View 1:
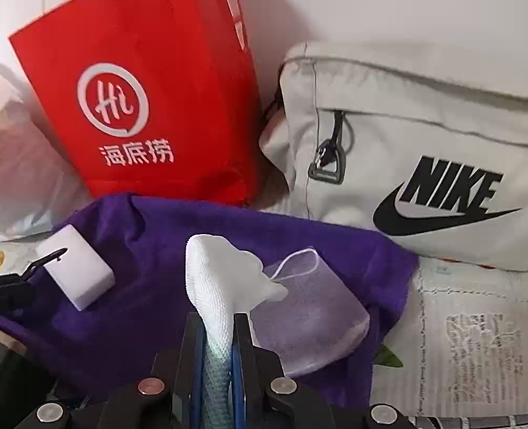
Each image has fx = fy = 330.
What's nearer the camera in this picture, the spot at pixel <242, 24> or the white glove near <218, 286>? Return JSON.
{"estimate": "white glove near <218, 286>"}

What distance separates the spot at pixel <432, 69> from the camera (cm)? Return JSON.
{"estimate_cm": 23.3}

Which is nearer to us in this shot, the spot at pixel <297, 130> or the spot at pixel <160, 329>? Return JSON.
{"estimate": "spot at pixel <160, 329>"}

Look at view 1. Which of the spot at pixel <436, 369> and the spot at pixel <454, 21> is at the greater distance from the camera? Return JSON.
{"estimate": "spot at pixel <454, 21>"}

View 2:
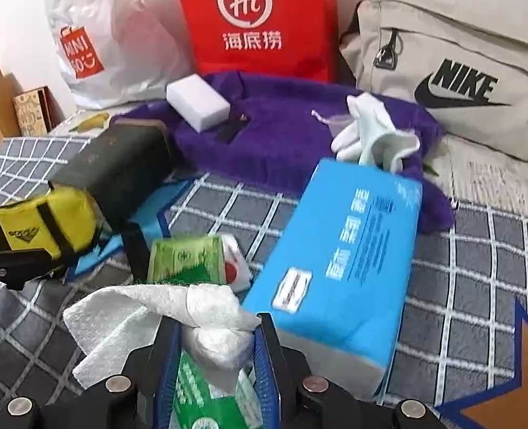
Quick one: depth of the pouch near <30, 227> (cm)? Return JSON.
{"estimate_cm": 19.4}

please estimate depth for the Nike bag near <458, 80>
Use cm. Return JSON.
{"estimate_cm": 34.8}

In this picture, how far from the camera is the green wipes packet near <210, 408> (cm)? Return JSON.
{"estimate_cm": 17.1}

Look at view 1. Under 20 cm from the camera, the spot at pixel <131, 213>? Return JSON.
{"estimate": false}

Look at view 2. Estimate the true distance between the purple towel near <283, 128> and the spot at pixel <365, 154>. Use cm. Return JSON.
{"estimate_cm": 16.5}

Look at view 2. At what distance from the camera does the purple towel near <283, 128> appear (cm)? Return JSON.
{"estimate_cm": 40.8}

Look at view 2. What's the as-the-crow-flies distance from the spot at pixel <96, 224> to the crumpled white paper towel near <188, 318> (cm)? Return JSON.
{"estimate_cm": 17.3}

